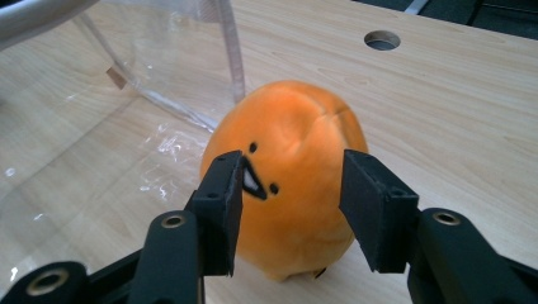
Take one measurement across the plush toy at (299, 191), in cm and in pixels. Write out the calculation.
Physical size ≈ 11.2 cm
Edge pixels: (254, 92), (332, 261)
Apparent size = √((332 - 254)² + (261 - 92)²) = 186 px
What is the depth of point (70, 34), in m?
0.482
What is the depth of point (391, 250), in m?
0.075
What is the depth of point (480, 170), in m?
0.264
